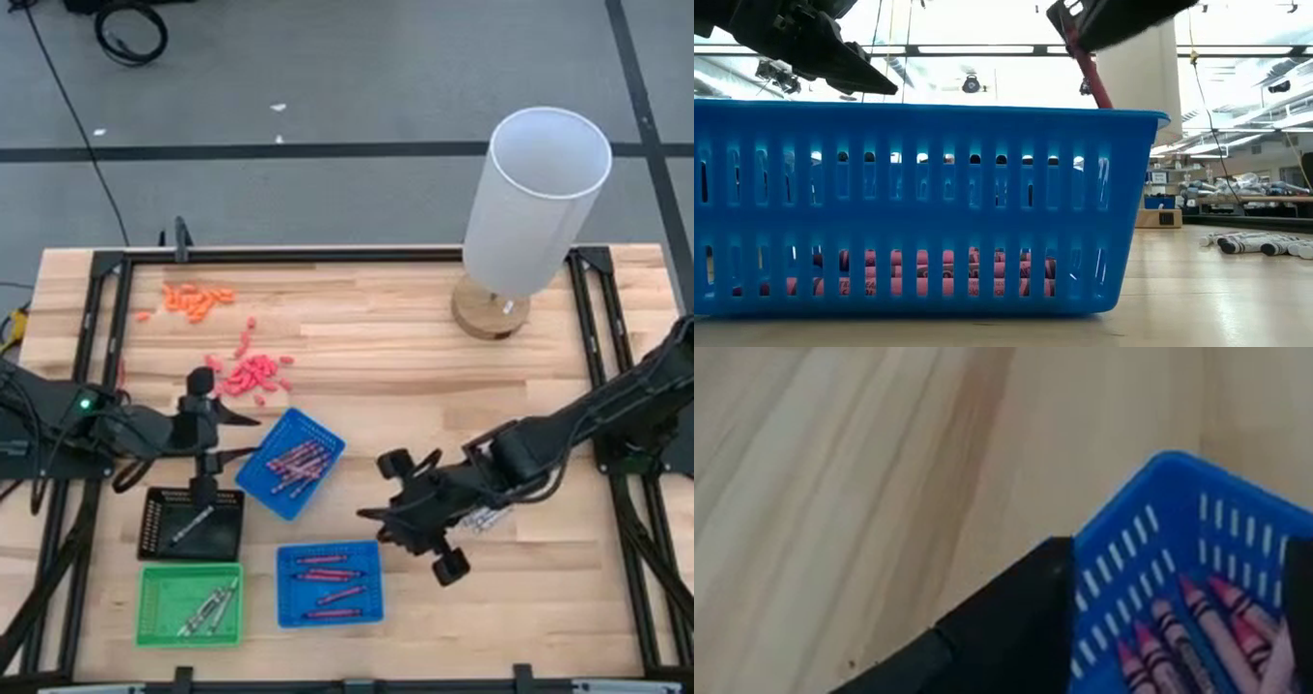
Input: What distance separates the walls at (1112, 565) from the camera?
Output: Roughly 25.8 cm from the viewpoint.
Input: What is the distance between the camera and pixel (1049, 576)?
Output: Maybe 9.0 cm.
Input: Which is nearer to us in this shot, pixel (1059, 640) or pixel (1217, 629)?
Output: It looks like pixel (1059, 640) is nearer.
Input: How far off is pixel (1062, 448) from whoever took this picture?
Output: It's 35.9 cm away.
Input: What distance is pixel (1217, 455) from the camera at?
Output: It's about 32.6 cm away.
